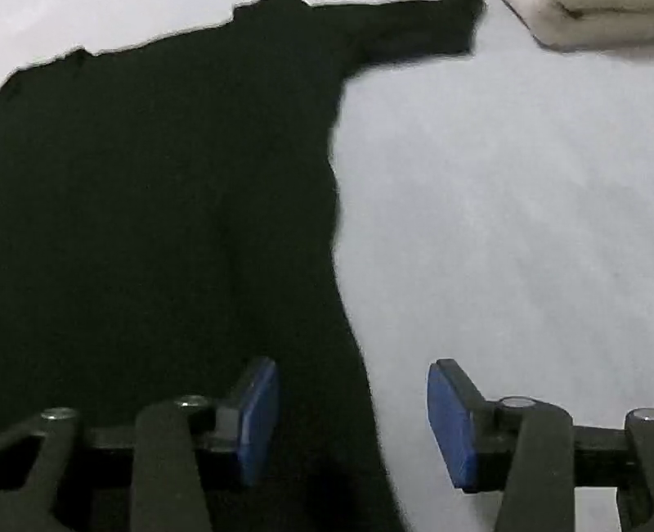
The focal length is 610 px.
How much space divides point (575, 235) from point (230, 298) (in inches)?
5.95

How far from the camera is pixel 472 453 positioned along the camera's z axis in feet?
0.302

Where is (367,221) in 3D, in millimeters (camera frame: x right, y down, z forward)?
(19, -21, 286)

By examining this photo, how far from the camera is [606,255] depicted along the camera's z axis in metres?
0.234

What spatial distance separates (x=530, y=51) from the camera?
0.396 m

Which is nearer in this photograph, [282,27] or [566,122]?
[566,122]

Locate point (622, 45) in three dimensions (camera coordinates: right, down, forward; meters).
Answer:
(0.212, -0.156, 0.381)

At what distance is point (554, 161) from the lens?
29.1cm

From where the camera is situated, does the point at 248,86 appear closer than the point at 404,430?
No

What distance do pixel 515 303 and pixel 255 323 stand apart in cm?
10.4

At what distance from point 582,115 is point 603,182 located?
6.9 centimetres

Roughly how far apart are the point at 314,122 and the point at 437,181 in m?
0.100

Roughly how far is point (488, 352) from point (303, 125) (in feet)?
0.658

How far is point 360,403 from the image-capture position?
20.8cm

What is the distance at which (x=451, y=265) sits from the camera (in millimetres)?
252

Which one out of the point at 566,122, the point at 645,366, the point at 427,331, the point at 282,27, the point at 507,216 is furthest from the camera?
the point at 282,27

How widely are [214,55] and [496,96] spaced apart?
25.4cm

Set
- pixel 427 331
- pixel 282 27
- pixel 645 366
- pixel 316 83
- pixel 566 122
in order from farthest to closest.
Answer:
pixel 282 27 > pixel 316 83 > pixel 566 122 > pixel 427 331 > pixel 645 366

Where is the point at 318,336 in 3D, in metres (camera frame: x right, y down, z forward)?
(-0.003, 0.027, 0.235)

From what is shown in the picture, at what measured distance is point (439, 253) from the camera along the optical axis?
0.846ft

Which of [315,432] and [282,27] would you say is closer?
[315,432]

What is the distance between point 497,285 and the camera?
23.7 centimetres

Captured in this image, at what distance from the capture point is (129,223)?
324 mm
